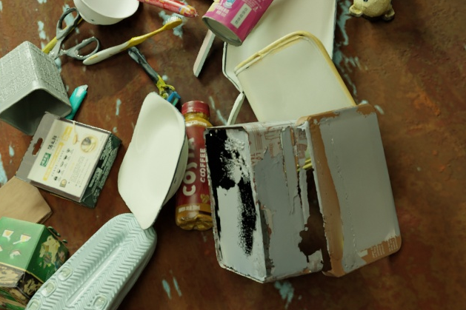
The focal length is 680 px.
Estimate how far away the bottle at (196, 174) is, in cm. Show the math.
Opposite edges: (193, 100), (193, 230)
Real size parallel to the image plane ≈ 17.8 cm
Apparent size = 230 − 100 = 130 px
Depth = focal length × real size ÷ apparent size = 680 × 17.8 ÷ 130 = 93.1 cm
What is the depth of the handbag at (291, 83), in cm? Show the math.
Opposite edges: (227, 122), (350, 93)
Real size parallel to the image plane ≈ 16.4 cm
Apparent size = √((350 − 227)² + (122 − 93)²) = 126 px
Depth = focal length × real size ÷ apparent size = 680 × 16.4 ÷ 126 = 88.5 cm
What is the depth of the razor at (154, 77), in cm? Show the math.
Opposite edges: (128, 49), (180, 106)
Real size parallel to the image plane ≈ 11.9 cm
Apparent size = √((180 − 128)² + (106 − 49)²) = 77 px
Depth = focal length × real size ÷ apparent size = 680 × 11.9 ÷ 77 = 105.1 cm
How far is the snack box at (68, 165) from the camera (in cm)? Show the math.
Opposite edges: (30, 140), (109, 174)
Real size parallel to the image plane ≈ 12.9 cm
Apparent size = √((109 − 30)² + (174 − 140)²) = 86 px
Depth = focal length × real size ÷ apparent size = 680 × 12.9 ÷ 86 = 102.0 cm
